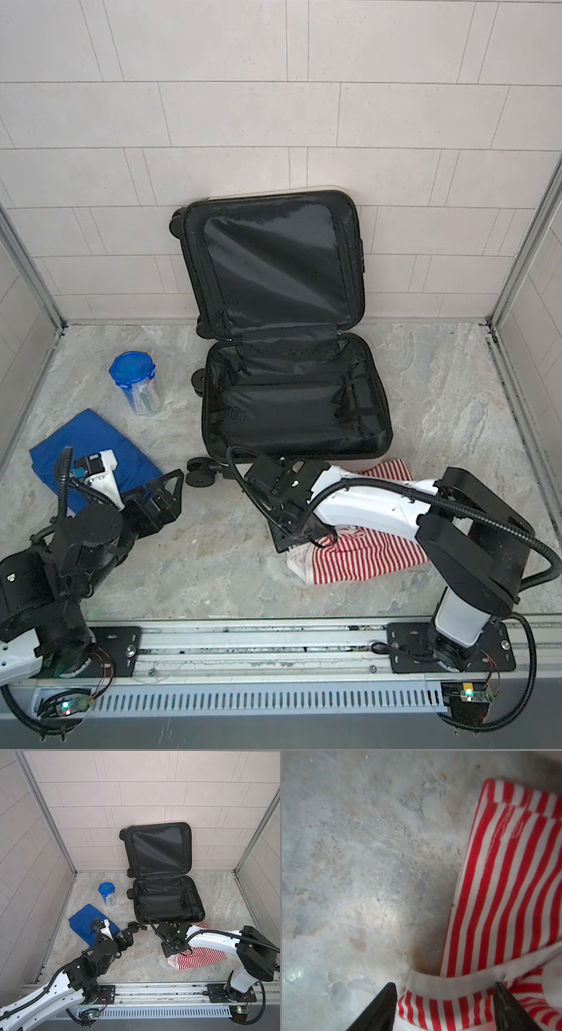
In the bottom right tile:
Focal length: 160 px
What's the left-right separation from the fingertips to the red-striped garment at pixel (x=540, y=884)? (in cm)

right by 5.9 centimetres

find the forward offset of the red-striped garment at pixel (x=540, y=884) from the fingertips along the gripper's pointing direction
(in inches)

approximately 0.9 inches

